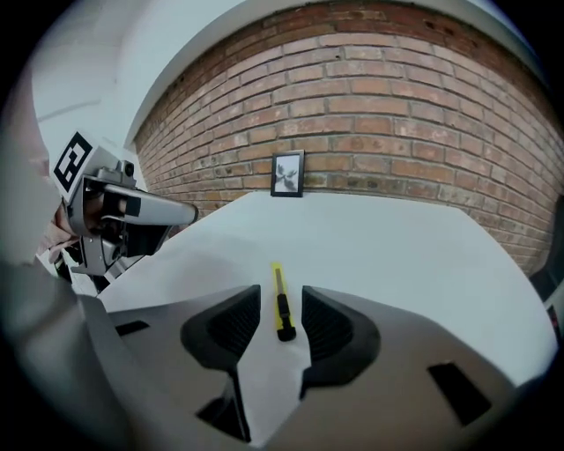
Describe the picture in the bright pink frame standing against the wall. The frame is dark, not pink, and it holds a pale picture of a dark leafy shape.
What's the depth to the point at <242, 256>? about 21.2 cm
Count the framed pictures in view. One
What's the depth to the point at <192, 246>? about 24.9 cm
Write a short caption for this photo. Gripper over a white table by a brick wall
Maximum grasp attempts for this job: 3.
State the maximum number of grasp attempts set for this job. The maximum is 3 grasp attempts.
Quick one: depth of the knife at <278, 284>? about 15.6 cm
